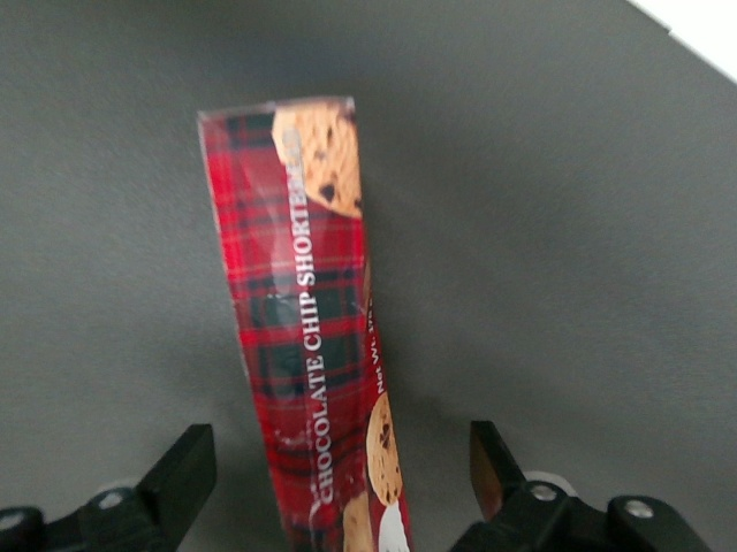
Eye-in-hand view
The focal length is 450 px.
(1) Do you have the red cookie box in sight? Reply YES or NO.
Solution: YES
